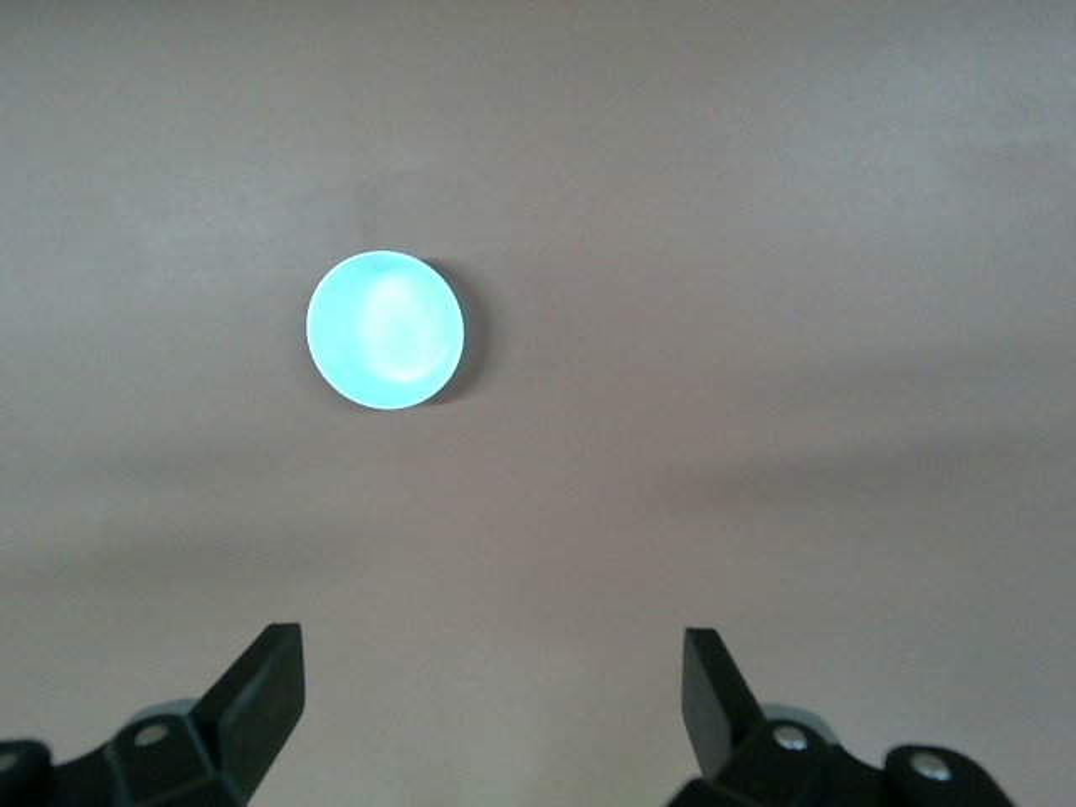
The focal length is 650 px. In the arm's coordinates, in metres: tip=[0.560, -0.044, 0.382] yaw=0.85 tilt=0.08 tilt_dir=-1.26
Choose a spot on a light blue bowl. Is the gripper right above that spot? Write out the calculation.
Light blue bowl: at (382, 315)
Going straight down, the gripper lands at: (543, 392)
Gap right in the picture ≈ -0.130 m
Gap up in the picture ≈ 0.066 m
Picture right, in the arm's axes = (cos(yaw), sin(yaw)) = (cos(0.85), sin(0.85)) = (0.660, 0.751)
Picture up, in the arm's axes = (-sin(yaw), cos(yaw)) = (-0.751, 0.660)
Move = gap right × picture right + gap up × picture up = -0.130 × (0.660, 0.751) + 0.066 × (-0.751, 0.660) = (-0.135, -0.054) m
Goal = tip + move = (0.560, -0.044) + (-0.135, -0.054) = (0.425, -0.098) m
Distance to move = √((-0.135)² + (-0.054)²) = 0.145 m
Lined up (within 0.02 m)? 0.145 ≥ 0.02, so no
